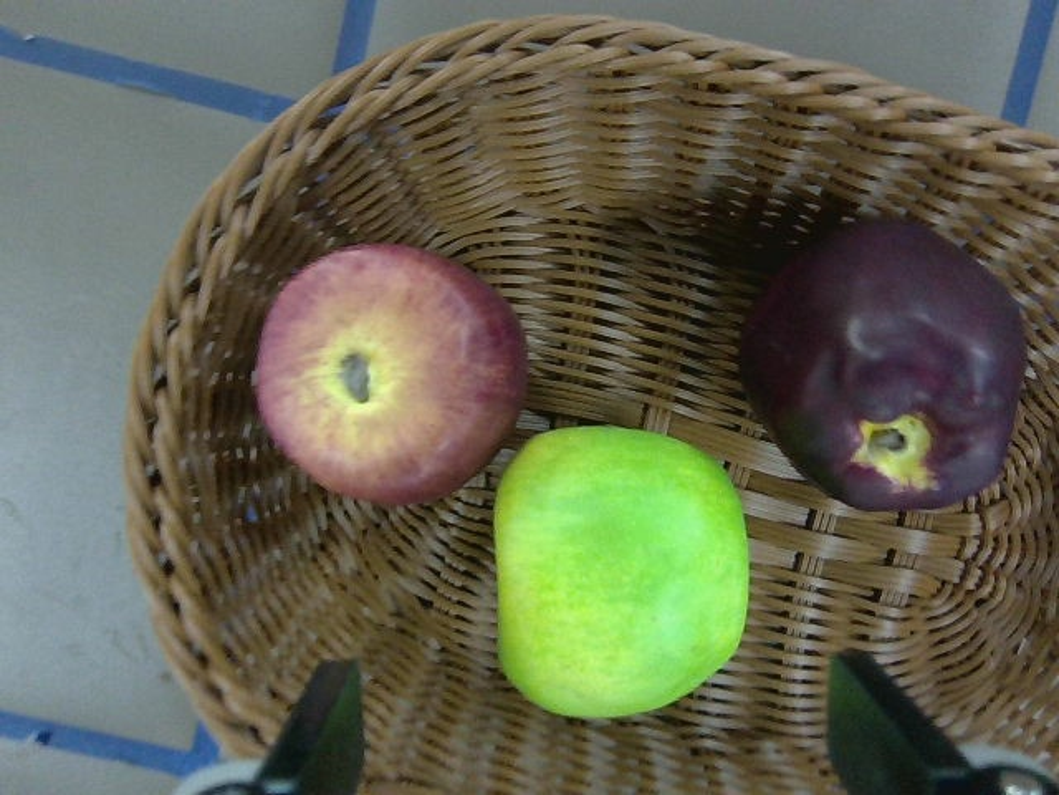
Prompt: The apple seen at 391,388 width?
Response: 6.9 cm.

